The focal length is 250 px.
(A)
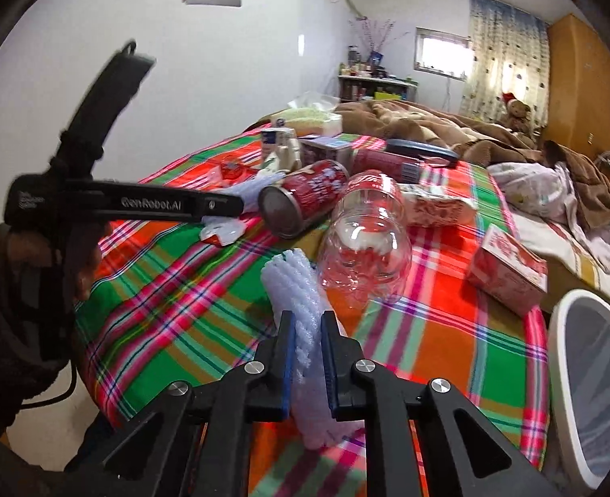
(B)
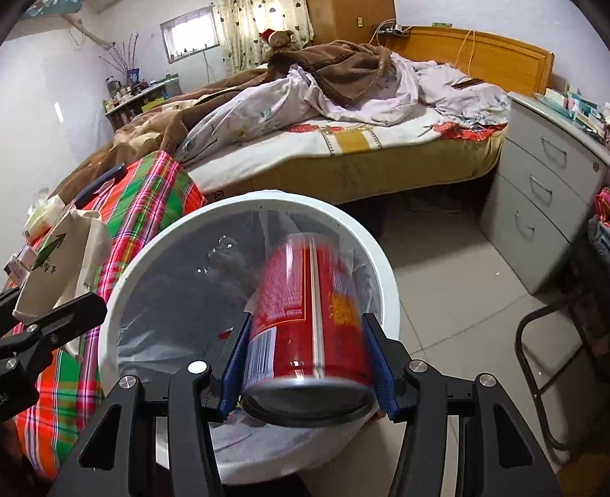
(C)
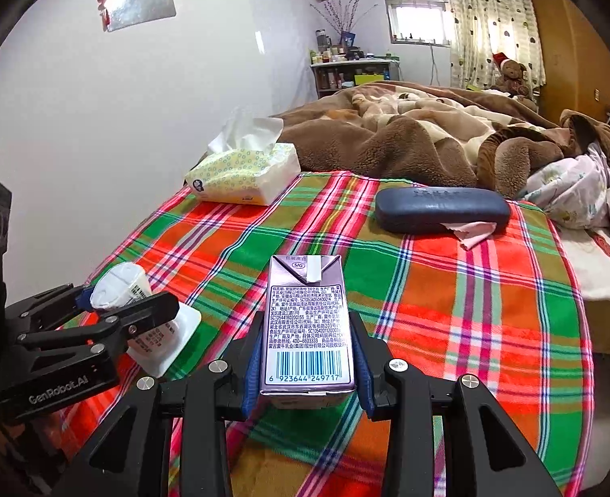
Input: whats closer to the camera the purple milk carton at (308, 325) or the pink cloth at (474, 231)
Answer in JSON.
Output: {"value": "purple milk carton"}
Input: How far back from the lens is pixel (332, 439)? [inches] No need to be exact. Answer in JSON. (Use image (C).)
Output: {"value_in": 4}
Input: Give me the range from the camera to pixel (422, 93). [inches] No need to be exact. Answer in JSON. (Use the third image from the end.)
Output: {"value_in": 80}
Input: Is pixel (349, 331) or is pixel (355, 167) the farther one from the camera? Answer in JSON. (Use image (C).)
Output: {"value": "pixel (355, 167)"}
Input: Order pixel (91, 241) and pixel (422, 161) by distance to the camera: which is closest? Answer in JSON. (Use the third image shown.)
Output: {"value": "pixel (422, 161)"}
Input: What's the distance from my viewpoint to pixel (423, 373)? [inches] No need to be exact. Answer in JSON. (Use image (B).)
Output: {"value_in": 3}
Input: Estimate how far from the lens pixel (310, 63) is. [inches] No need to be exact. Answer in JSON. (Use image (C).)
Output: {"value_in": 69}
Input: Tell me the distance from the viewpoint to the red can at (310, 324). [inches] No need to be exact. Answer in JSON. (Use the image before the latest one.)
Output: {"value_in": 4}
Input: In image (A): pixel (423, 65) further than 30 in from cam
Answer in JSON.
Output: {"value": true}
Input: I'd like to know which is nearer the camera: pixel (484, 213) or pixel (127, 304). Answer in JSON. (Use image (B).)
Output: {"value": "pixel (127, 304)"}
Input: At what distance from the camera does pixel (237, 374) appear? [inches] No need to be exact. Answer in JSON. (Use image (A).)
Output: {"value_in": 3}
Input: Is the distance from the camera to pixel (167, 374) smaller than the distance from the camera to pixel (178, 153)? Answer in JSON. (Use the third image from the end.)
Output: {"value": true}
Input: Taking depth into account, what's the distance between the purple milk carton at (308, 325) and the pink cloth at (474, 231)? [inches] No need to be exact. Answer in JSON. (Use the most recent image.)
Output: {"value_in": 8}
